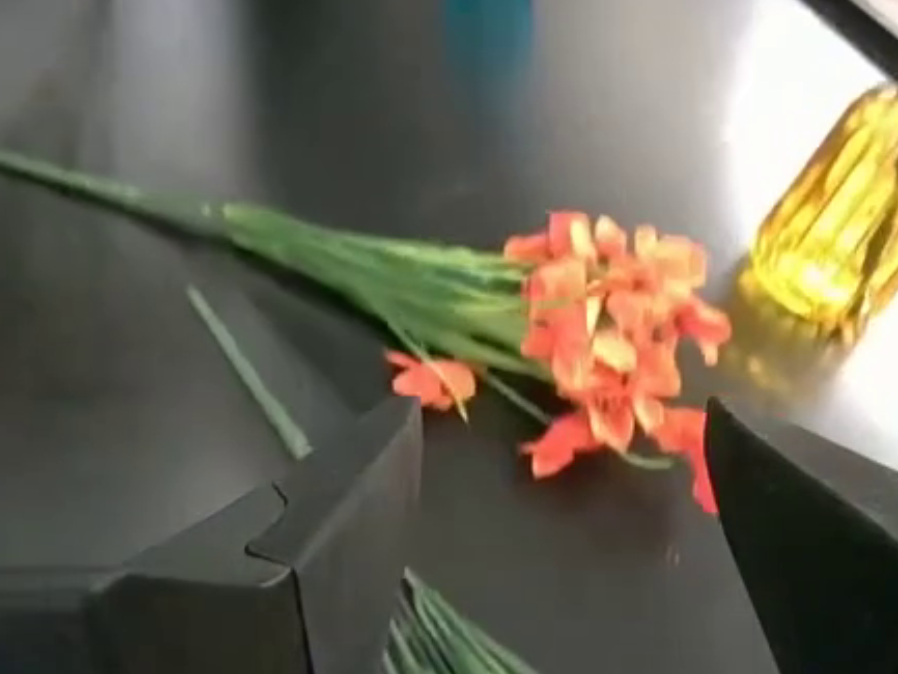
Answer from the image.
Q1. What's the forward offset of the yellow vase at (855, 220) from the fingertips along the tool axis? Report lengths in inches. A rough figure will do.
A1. 6 inches

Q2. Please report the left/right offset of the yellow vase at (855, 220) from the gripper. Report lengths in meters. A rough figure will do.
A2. Right: 0.12 meters

